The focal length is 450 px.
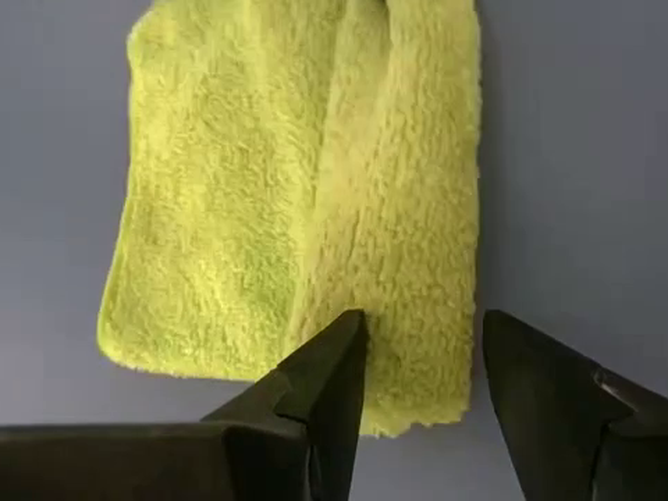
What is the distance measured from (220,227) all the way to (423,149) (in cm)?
7.3

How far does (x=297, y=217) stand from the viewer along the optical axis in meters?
0.139

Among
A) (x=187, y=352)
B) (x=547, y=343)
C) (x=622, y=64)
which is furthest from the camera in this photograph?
(x=187, y=352)

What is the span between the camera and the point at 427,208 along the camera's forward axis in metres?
0.114

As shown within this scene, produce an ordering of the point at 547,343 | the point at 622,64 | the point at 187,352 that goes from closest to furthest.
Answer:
the point at 547,343, the point at 622,64, the point at 187,352

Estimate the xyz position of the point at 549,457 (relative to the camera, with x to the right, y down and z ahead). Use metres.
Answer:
(0.035, 0.033, 0.069)

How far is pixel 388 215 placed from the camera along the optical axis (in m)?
0.115

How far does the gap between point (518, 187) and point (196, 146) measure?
0.106m

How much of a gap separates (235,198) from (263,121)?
2.6 centimetres

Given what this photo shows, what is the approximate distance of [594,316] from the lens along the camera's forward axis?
10.8 centimetres

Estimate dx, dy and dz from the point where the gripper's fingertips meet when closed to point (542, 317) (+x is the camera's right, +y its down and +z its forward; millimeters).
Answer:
(34, -2, 7)

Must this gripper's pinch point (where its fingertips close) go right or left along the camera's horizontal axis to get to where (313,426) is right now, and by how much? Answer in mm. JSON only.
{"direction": "left", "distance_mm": 24}

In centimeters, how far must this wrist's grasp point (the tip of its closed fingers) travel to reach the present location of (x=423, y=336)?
0.4

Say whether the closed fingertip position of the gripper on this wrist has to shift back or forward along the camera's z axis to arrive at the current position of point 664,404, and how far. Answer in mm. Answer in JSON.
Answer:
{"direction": "back", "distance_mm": 50}

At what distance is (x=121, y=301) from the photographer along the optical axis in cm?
16.5

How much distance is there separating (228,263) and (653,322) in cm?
12.1

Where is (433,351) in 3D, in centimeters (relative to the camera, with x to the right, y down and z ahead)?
(2.5, 2.5, 11.1)

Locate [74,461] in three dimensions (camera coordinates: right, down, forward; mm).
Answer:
(-21, 17, 38)

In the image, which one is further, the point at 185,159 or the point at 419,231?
the point at 185,159

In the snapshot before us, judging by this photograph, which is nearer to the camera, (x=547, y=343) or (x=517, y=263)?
(x=547, y=343)

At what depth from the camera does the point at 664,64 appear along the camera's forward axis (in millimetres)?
106

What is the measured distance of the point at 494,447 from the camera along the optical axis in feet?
0.384

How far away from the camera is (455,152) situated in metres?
0.115

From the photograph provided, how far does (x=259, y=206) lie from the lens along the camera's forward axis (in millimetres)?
146

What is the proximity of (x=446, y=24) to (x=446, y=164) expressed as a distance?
39mm

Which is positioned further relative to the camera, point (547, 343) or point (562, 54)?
point (562, 54)

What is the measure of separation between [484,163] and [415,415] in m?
0.074
